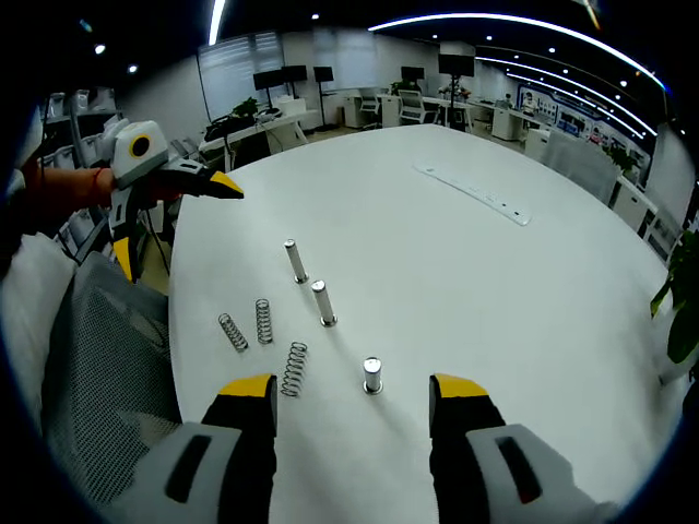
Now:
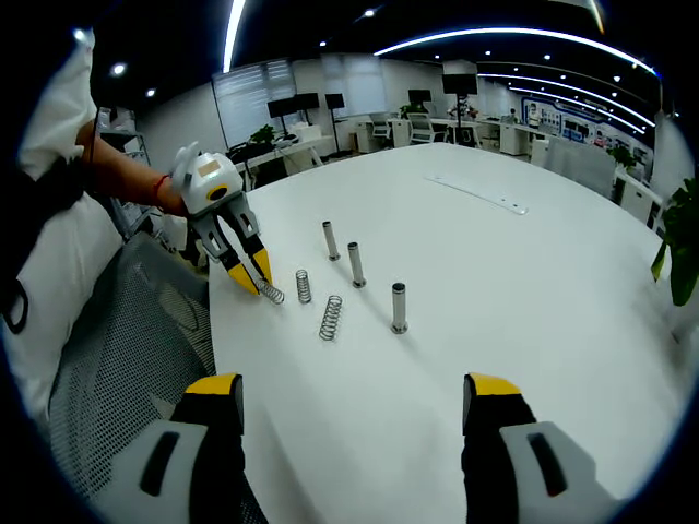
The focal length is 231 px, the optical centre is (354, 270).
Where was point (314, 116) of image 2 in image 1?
[300, 88]
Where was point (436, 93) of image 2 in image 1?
[430, 71]
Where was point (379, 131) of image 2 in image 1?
[368, 106]
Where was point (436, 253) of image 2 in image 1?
[423, 280]
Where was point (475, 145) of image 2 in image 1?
[467, 127]
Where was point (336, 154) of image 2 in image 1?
[322, 127]
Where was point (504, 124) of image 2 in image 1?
[498, 109]
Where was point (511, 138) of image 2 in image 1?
[505, 123]
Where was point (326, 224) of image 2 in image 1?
[289, 248]
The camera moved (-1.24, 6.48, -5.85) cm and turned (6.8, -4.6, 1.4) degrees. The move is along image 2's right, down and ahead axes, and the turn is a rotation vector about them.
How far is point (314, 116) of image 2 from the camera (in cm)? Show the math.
Same point in image 1: (300, 88)
Lens distortion: too large to triangulate
Depth by eye ≈ 397.5 cm
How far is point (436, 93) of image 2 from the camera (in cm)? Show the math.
Same point in image 1: (430, 71)
Lens distortion: too large to triangulate
Depth by eye ≈ 466.1 cm
